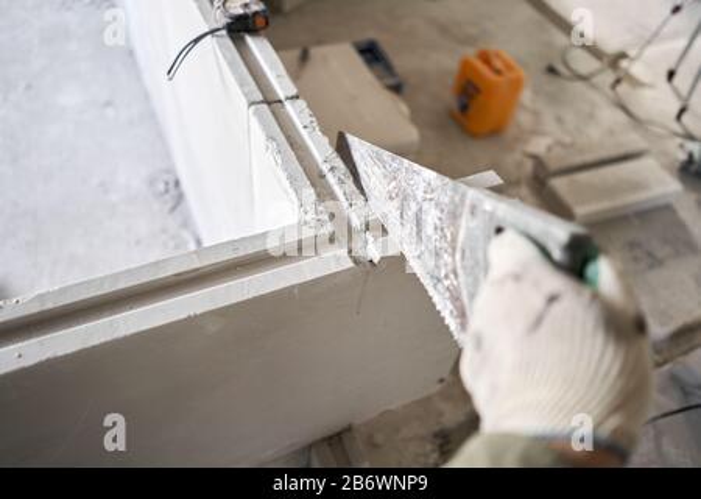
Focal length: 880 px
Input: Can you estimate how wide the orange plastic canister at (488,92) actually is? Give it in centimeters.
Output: 18.0 cm
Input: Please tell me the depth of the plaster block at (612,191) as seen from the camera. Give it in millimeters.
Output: 2295 mm
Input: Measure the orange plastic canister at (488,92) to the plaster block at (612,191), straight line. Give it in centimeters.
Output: 42.9 cm
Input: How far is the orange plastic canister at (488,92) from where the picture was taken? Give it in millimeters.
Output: 2403 mm
